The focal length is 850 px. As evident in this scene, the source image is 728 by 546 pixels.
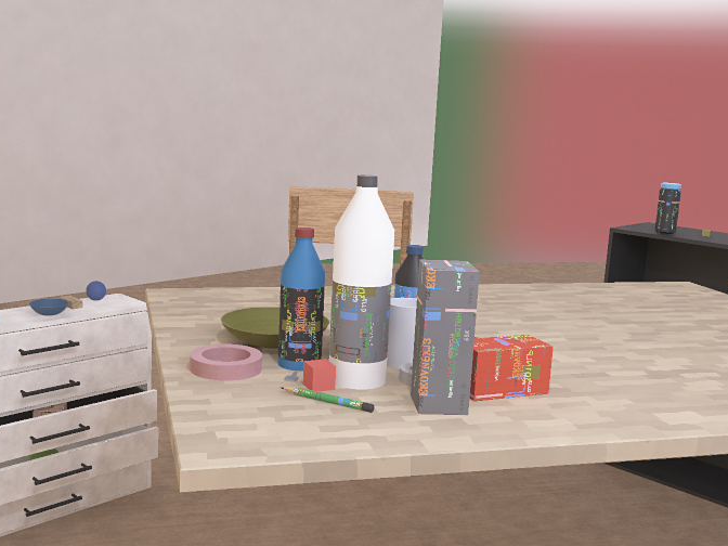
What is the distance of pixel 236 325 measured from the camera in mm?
1490

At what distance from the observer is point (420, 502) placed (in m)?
2.487

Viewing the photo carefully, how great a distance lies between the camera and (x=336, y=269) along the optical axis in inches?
48.67

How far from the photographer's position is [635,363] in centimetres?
146.0

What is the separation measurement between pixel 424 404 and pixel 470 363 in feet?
0.278

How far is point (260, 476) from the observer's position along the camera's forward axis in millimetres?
977

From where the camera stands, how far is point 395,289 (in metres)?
1.511

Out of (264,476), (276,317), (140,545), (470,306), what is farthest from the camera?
(140,545)

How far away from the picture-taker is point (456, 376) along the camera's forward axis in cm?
115.6

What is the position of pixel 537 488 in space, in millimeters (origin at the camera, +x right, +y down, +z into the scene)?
(534, 661, 2630)

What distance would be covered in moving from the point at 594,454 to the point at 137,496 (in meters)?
1.662

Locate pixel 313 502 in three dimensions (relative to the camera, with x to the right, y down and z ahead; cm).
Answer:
(-14.6, 66.4, 244.3)

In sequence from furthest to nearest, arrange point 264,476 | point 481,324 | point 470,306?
1. point 481,324
2. point 470,306
3. point 264,476

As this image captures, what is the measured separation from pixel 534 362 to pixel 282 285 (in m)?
0.397

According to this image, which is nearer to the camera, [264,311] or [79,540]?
[264,311]

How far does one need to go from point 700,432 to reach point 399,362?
446 millimetres

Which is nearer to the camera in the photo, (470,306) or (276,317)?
(470,306)

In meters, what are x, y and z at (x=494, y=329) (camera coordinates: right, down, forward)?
(0.249, 0.109, 1.629)

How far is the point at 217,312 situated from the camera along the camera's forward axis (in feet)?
5.397

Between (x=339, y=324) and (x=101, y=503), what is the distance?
1.434 m

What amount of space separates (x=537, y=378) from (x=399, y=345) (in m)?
0.222

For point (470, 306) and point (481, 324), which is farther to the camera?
point (481, 324)

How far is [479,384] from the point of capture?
122.3cm
